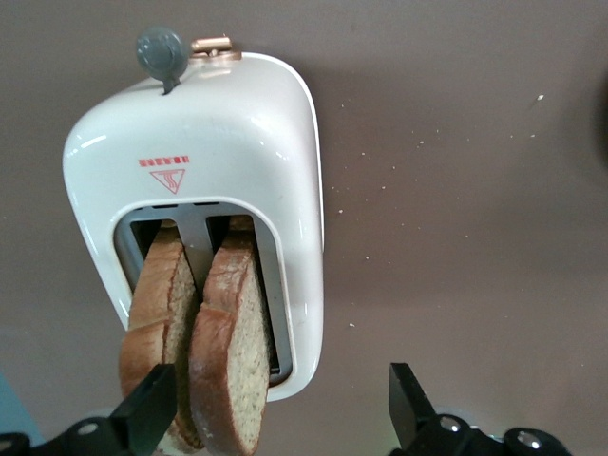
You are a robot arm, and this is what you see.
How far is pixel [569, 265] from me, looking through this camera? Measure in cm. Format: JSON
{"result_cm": 40.4}

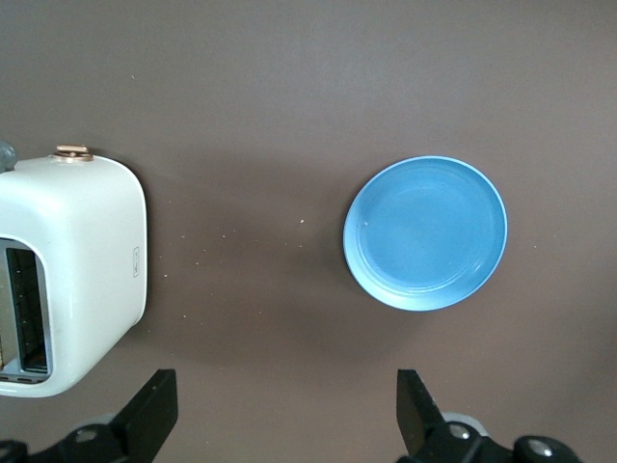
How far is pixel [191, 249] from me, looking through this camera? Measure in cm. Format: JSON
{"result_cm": 49.0}

